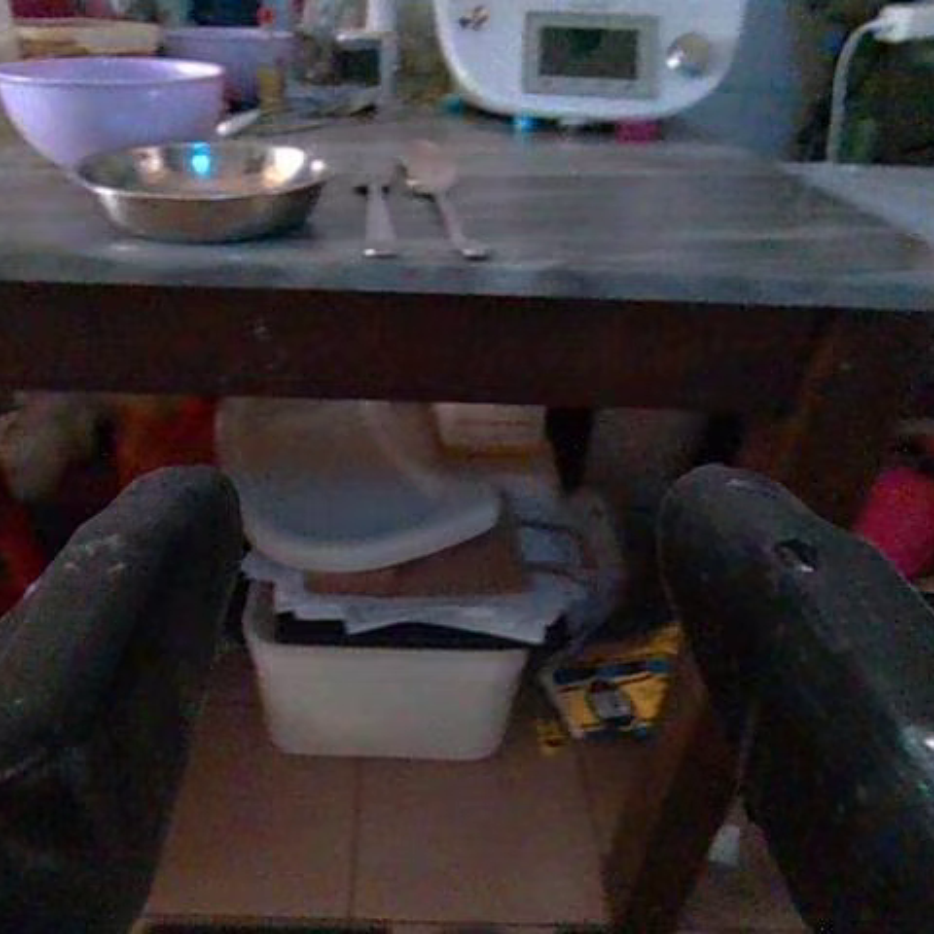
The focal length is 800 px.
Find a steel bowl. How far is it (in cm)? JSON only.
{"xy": [226, 209], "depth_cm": 38.1}
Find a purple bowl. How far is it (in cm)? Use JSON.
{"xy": [53, 117], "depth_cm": 44.4}
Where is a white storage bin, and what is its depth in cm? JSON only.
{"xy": [333, 699], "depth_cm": 86.6}
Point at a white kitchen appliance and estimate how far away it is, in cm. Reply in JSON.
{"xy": [559, 59], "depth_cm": 71.1}
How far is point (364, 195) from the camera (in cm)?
49.2
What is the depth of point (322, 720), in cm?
89.2
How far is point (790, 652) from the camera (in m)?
0.071
